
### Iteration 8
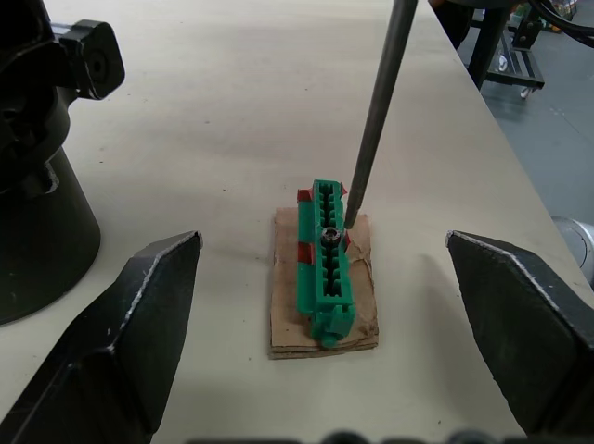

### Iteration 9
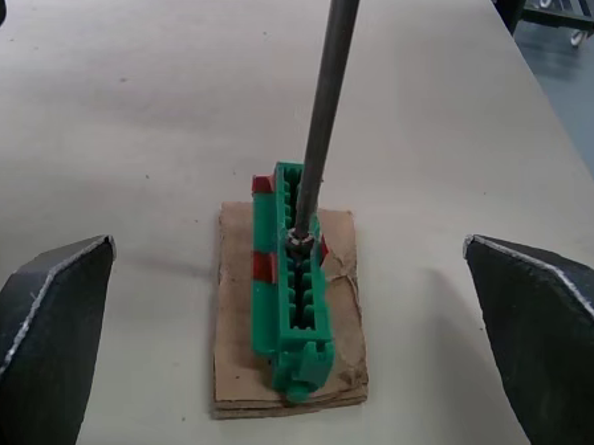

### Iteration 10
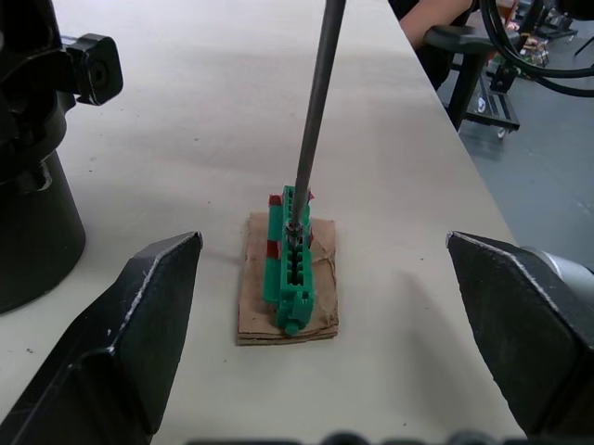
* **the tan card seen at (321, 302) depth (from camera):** 0.104 m.
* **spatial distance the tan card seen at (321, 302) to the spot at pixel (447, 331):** 0.038 m.
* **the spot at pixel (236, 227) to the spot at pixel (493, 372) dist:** 0.086 m.
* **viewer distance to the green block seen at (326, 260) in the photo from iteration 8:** 0.090 m.
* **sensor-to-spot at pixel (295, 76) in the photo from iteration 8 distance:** 0.186 m.
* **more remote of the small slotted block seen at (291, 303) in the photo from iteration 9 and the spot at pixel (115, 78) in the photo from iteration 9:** The spot at pixel (115, 78) in the photo from iteration 9.
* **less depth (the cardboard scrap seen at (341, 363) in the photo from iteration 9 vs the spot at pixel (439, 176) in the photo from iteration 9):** The cardboard scrap seen at (341, 363) in the photo from iteration 9.
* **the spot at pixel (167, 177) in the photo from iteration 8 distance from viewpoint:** 0.128 m.
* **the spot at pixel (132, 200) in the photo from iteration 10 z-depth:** 0.132 m.
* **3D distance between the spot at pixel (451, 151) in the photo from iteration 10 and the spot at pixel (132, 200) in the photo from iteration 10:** 0.150 m.
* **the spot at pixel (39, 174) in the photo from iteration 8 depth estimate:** 0.079 m.
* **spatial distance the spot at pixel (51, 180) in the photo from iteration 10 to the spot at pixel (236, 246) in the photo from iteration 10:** 0.055 m.
